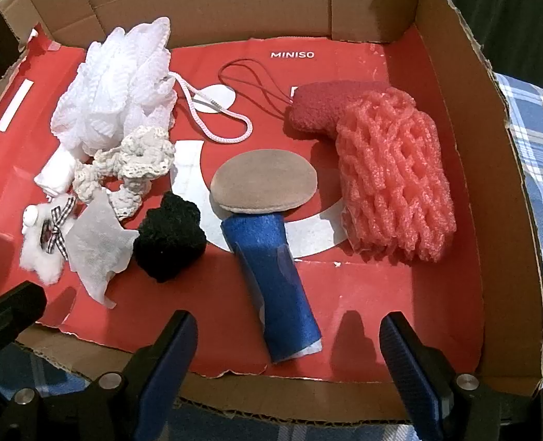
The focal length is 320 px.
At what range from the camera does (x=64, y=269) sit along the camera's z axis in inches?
6.72

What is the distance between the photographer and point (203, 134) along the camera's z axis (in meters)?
0.204

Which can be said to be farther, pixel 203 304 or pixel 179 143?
pixel 179 143

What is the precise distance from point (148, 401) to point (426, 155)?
13.3cm

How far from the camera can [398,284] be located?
14.6cm

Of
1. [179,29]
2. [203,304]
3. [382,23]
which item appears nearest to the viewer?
[203,304]

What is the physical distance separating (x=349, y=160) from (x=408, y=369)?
0.296ft

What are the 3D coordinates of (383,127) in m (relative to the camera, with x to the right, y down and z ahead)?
(0.046, -0.039, 0.123)

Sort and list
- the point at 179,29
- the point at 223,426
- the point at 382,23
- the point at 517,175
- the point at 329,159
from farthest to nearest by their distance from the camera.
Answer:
the point at 179,29
the point at 382,23
the point at 329,159
the point at 223,426
the point at 517,175

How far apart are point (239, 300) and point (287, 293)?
0.029 m

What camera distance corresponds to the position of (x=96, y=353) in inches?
5.06

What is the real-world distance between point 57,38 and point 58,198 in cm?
19.9

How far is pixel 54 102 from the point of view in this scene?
0.233 metres

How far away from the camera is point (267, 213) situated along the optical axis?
0.498ft

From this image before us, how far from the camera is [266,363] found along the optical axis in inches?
5.34

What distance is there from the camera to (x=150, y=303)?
15.6 cm

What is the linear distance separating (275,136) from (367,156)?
8.6 centimetres

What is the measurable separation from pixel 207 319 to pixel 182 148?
110 millimetres

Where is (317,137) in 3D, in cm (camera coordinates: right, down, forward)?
(2.8, -5.2, 19.3)

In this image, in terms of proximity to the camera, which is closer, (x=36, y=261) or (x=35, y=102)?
(x=36, y=261)

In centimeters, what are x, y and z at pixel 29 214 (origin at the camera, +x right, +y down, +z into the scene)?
(-16.5, -0.6, 17.3)

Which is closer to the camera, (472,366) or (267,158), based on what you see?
(472,366)

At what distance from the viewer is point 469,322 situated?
112 mm
